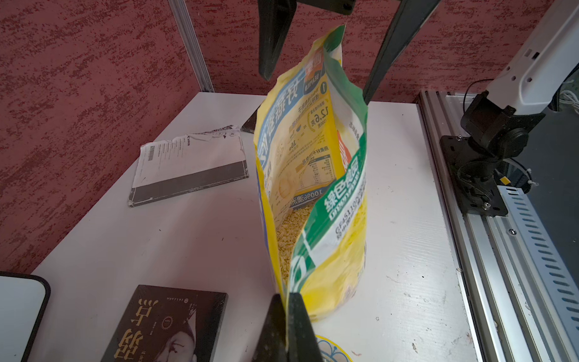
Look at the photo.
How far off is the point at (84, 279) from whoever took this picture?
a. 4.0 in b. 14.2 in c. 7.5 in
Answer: b.
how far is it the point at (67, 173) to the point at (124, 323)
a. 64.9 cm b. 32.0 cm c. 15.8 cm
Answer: b.
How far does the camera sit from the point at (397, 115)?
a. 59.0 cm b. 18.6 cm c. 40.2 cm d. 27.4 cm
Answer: a.
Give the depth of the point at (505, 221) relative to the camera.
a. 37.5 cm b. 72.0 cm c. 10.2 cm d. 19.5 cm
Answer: a.
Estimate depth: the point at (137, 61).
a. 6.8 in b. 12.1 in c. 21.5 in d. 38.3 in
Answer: c.
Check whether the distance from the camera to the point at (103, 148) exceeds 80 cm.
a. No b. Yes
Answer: a.
